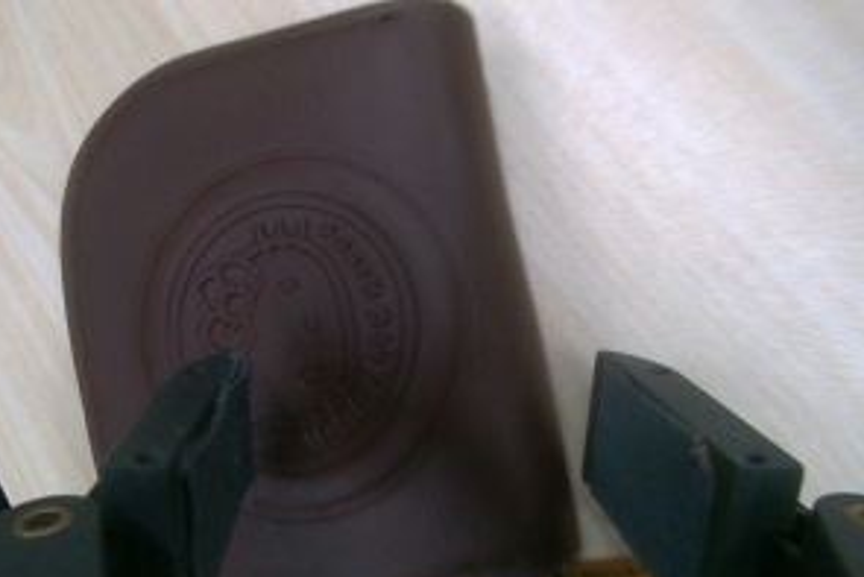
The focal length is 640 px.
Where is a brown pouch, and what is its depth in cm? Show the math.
Pixel: (288, 229)
Endpoints: (80, 375), (521, 280)
Size in pixels = √((521 − 80)² + (375 − 280)²) = 451 px
Real size ≈ 9.4 cm
Distance from the camera = focal length × real size / size in pixels = 640 × 9.4 / 451 = 13.3 cm
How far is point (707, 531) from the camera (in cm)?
6.8
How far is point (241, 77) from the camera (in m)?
0.129
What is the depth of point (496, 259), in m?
0.117
